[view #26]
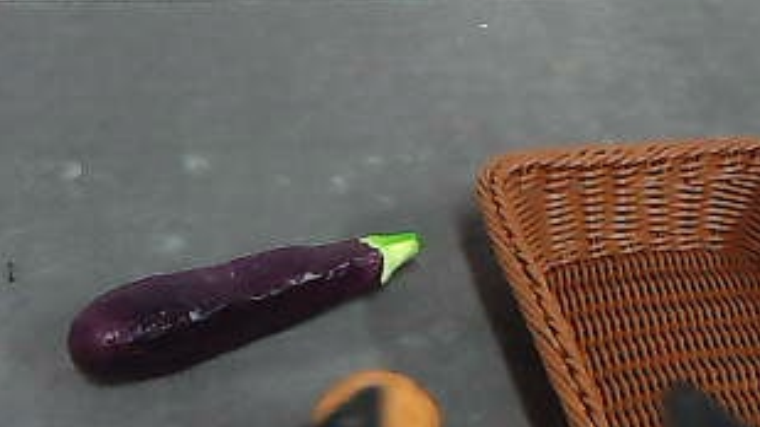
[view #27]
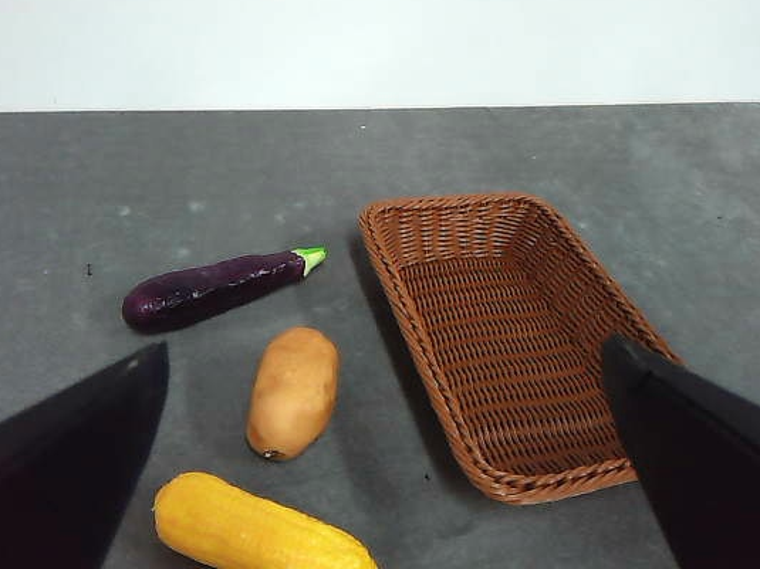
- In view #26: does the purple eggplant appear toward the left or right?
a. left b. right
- a.
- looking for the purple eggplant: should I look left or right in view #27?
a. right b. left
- b.
